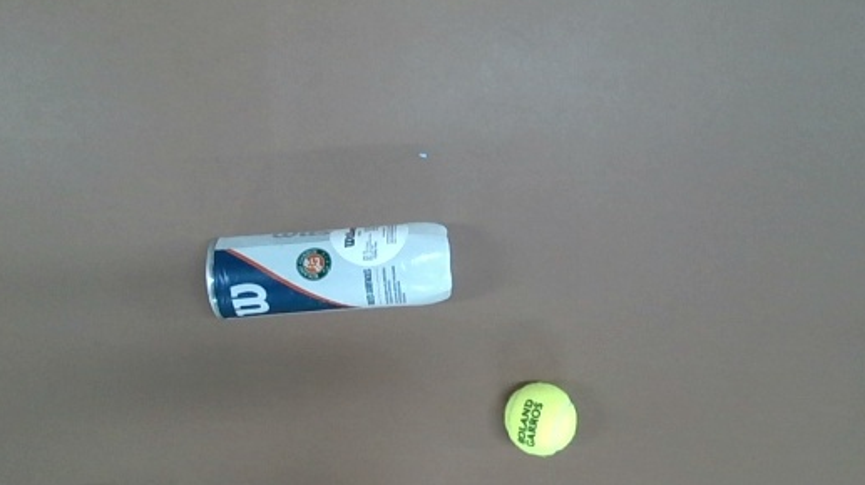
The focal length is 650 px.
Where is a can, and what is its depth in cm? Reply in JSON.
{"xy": [382, 265], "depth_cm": 55.6}
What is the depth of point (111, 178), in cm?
61.1
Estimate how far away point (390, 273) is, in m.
0.557
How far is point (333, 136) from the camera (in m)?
0.606
